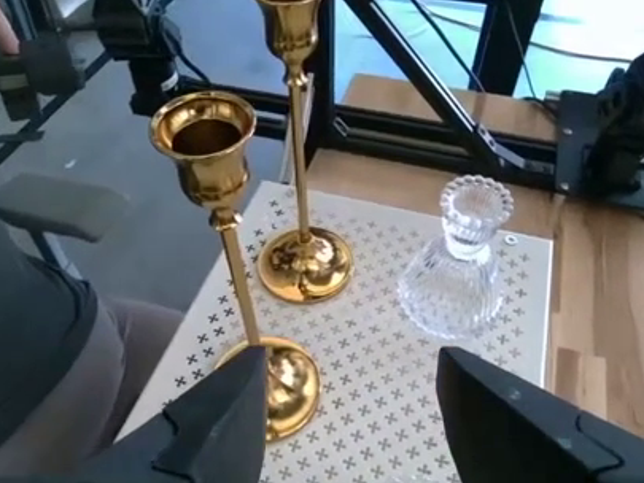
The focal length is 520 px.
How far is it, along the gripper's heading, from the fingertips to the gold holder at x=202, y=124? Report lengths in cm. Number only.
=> 7.7
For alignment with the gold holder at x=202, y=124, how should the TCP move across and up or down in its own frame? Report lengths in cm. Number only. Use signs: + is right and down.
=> [-4.6, -4.4]
